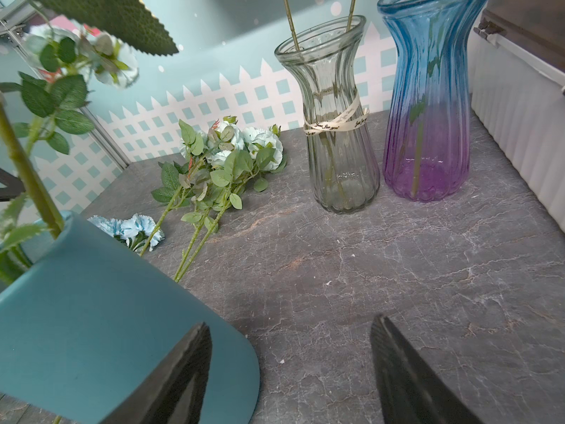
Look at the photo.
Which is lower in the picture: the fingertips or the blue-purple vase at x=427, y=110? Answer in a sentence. In the picture, the fingertips appear lower than the blue-purple vase at x=427, y=110.
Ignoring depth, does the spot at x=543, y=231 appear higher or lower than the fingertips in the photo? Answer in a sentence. In the photo, the spot at x=543, y=231 appears higher than the fingertips.
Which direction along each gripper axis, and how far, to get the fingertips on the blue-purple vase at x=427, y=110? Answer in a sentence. Relative to the gripper's fingertips, the blue-purple vase at x=427, y=110 is positioned 15.6 centimetres right, 5.8 centimetres up and 22.3 centimetres forward.
